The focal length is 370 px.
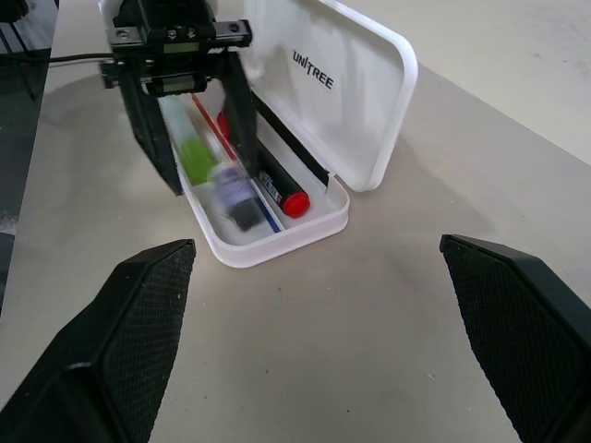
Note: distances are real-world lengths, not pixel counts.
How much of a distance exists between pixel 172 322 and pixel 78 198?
0.175m

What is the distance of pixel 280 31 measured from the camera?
0.231 m

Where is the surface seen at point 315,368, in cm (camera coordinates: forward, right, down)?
(14.8, 1.0, 6.0)

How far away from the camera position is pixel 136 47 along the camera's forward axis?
0.182 meters

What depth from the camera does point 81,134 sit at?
0.265 metres

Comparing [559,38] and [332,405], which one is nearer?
[332,405]

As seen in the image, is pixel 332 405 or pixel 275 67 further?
pixel 275 67

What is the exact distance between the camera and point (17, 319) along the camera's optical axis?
0.166 m

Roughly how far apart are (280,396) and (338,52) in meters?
0.168

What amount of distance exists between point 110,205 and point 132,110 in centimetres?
5.9

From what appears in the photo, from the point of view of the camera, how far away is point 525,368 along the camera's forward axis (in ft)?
0.219

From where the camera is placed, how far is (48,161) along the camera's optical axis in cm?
24.4

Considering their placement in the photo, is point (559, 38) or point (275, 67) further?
point (559, 38)

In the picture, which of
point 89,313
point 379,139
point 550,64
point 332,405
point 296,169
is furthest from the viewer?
point 550,64

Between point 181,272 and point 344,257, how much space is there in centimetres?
11.4

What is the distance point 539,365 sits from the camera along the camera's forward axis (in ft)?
0.208

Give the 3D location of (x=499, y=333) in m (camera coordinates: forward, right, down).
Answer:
(0.075, 0.043, 0.023)

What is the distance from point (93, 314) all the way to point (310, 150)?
18.3 cm

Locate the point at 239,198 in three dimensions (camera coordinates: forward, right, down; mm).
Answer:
(211, -30, -13)

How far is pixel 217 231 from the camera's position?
20.2 centimetres

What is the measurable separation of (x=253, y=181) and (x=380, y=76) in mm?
93

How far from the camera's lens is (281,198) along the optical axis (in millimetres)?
201

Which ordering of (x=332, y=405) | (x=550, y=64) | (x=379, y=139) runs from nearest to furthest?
(x=332, y=405) → (x=379, y=139) → (x=550, y=64)
